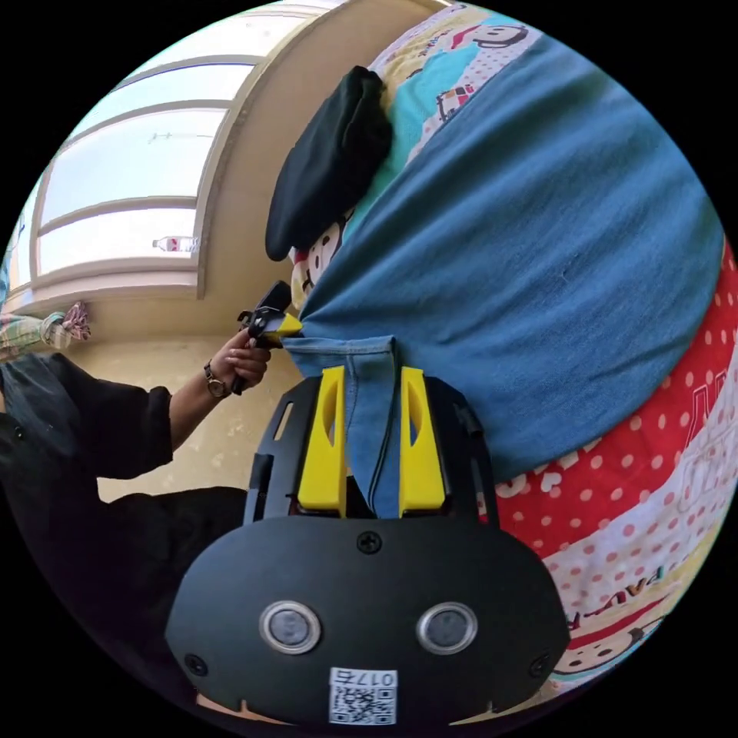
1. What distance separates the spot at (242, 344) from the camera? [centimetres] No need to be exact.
32 centimetres
